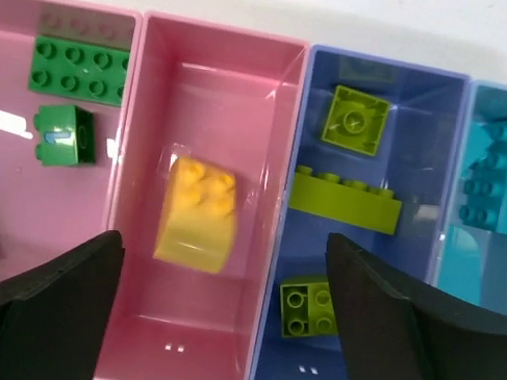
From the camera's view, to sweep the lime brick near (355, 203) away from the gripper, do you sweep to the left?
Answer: no
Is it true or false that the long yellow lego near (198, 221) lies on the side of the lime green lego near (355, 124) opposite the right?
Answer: true
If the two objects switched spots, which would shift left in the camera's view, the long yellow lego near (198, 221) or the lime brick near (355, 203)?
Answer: the lime brick
